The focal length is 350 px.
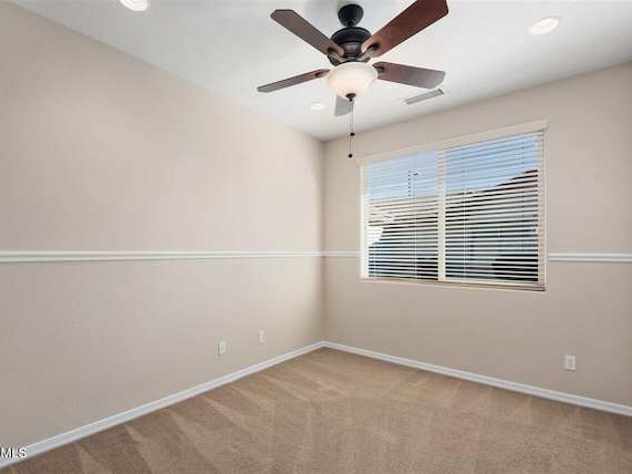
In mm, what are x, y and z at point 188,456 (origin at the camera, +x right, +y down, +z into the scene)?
(-757, 1302, 2033)

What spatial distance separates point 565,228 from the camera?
2.89 meters

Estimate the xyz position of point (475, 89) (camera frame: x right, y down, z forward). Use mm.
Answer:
(1377, -1281, 3079)

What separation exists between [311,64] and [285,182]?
1477 mm

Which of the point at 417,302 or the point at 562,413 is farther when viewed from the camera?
the point at 417,302

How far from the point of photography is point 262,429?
2.36m

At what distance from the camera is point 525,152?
3.12 meters

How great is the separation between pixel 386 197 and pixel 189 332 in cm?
252

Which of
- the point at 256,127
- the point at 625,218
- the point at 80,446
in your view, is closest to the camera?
the point at 80,446

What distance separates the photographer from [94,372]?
2.28m

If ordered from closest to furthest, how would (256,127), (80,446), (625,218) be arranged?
1. (80,446)
2. (625,218)
3. (256,127)

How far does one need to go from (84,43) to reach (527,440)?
390cm

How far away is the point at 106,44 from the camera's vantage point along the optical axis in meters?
2.37

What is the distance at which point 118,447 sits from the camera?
6.90 feet

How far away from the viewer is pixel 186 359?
285 cm

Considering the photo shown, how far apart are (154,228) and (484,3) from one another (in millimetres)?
2620

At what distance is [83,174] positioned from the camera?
226 cm

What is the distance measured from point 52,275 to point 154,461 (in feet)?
4.21

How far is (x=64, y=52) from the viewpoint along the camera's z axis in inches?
85.5

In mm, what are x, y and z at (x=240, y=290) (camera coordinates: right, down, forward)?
(-731, 518, 3334)

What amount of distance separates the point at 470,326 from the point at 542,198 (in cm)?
128

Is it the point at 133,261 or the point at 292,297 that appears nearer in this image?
the point at 133,261

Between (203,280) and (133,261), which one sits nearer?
(133,261)
